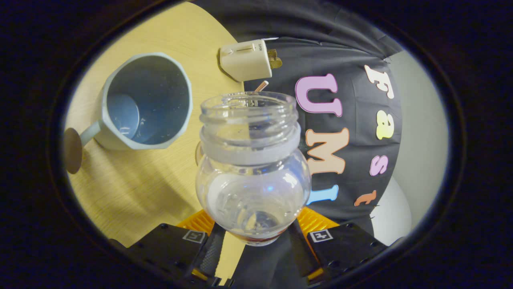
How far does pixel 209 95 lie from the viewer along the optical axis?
1.125 feet

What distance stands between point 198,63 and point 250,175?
37.7 centimetres

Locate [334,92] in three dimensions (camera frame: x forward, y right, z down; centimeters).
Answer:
(69.5, 49.7, -42.9)

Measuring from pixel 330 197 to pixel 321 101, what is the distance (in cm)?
82.1

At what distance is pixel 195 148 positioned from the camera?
270 mm

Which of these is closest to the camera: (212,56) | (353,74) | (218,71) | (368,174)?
(212,56)

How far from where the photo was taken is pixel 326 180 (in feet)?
2.798

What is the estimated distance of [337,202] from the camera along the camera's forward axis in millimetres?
879

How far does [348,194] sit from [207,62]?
4.281 ft

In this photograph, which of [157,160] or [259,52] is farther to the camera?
[259,52]

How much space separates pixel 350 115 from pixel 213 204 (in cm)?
95.3

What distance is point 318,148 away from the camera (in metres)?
0.803

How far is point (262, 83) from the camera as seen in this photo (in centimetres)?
31.2

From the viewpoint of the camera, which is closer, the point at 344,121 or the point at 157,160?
the point at 157,160

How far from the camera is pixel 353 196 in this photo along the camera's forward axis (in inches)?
33.61

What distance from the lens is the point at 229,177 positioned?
0.072m

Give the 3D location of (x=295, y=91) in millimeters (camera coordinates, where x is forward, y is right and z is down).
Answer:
(738, 227, -421)

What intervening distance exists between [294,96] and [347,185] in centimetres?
85.4

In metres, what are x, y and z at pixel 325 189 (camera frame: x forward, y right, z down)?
(0.869, 0.498, 0.348)

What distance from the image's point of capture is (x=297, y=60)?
0.675 m

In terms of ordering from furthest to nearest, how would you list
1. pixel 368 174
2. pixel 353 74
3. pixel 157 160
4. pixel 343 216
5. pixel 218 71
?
pixel 343 216, pixel 368 174, pixel 353 74, pixel 218 71, pixel 157 160

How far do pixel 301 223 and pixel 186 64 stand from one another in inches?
15.13

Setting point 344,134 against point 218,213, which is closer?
point 218,213
